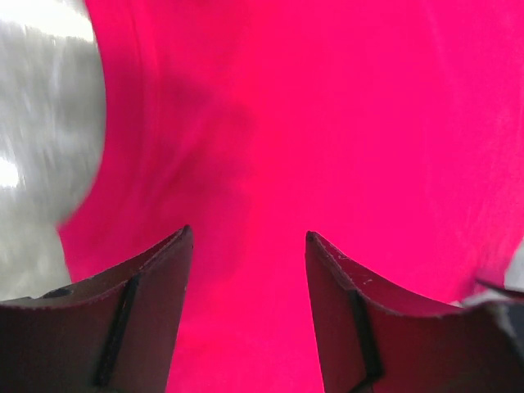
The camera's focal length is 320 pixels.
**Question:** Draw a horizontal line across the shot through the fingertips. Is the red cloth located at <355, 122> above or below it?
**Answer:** Above

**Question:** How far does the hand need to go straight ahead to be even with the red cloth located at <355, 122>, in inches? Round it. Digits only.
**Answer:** 5

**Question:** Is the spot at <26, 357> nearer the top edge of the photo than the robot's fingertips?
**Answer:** No

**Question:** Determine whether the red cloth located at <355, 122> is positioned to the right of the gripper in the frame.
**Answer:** Yes

